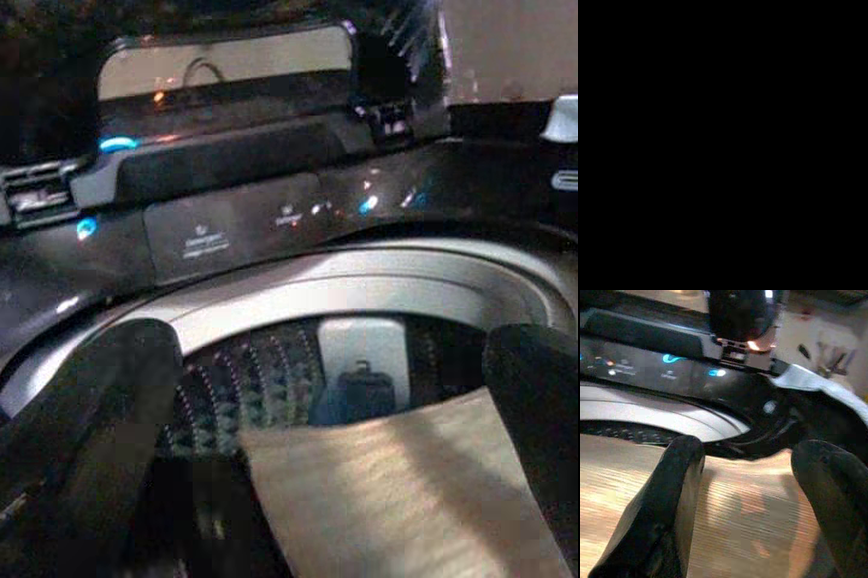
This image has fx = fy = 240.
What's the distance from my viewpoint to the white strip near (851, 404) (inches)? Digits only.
7.7
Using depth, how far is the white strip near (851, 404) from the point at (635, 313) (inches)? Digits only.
16.1
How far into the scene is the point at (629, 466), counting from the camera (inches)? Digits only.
4.7
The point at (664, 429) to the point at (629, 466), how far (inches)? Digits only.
19.4
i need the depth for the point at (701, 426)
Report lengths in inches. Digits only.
22.3
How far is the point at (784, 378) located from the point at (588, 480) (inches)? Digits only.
11.5
